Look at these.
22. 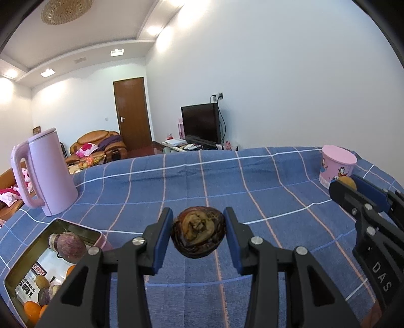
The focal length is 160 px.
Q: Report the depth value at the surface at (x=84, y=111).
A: 10 ft.
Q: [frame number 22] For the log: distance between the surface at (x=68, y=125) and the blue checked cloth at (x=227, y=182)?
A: 14 ft.
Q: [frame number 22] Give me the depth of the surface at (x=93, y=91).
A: 10 ft.
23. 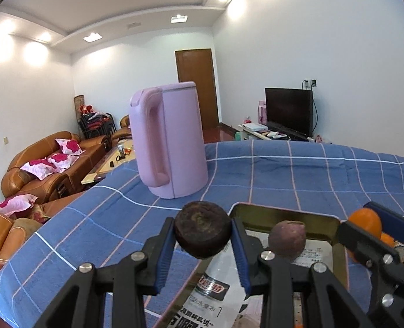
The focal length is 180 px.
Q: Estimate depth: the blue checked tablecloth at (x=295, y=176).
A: 1 ft.
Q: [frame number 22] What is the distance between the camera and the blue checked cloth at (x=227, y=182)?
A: 1 ft.
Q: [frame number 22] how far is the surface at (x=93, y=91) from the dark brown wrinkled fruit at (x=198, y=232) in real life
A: 15 ft.
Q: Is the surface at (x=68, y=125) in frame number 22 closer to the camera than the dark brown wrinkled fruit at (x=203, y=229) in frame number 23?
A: No.
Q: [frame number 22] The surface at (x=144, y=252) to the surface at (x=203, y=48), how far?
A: 7 ft.
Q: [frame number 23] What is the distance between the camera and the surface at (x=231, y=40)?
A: 9 ft.
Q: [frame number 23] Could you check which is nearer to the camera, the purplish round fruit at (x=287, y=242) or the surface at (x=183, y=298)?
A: The surface at (x=183, y=298).
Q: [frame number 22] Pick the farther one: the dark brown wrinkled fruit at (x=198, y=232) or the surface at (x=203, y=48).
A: The surface at (x=203, y=48).
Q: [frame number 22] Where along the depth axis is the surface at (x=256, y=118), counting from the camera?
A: 4 ft.
